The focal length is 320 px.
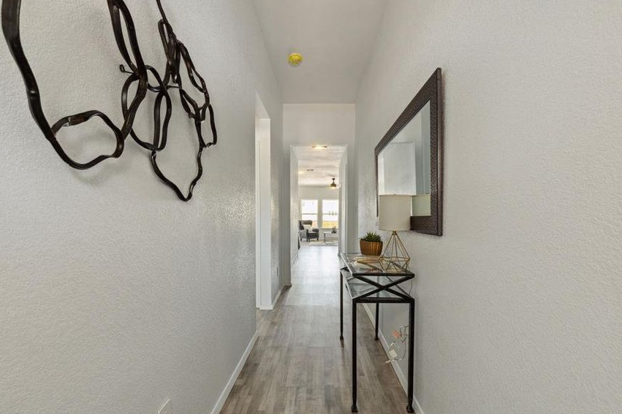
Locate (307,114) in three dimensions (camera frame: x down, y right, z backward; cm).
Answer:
(-137, -5, -467)

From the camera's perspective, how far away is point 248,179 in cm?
248

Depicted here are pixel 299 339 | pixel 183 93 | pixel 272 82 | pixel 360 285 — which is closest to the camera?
pixel 183 93

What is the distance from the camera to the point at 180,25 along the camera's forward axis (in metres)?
1.34

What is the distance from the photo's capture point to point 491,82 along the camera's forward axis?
1017 mm

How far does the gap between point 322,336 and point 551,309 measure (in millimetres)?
2379

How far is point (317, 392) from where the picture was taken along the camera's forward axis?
2018mm

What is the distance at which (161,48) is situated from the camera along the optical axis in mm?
1174

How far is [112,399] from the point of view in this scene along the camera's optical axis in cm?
90

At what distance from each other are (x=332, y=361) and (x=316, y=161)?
595 centimetres

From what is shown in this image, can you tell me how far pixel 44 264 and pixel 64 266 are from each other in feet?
0.17

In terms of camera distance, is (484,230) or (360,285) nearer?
(484,230)

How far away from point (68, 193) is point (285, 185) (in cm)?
400

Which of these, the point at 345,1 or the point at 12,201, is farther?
the point at 345,1

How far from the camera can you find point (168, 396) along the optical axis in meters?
1.22

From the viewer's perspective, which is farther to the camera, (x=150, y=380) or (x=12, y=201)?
(x=150, y=380)

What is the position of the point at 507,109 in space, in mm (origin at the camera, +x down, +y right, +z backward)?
(-291, 583, -930)

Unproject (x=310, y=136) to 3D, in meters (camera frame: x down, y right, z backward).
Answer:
(-1.04, -0.01, -4.67)

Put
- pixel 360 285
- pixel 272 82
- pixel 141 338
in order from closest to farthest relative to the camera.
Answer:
pixel 141 338, pixel 360 285, pixel 272 82

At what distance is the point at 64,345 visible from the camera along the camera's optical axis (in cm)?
74

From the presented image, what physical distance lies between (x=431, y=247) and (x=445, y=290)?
24 centimetres

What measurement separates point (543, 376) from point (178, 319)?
1232 millimetres

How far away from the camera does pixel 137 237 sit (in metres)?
1.01
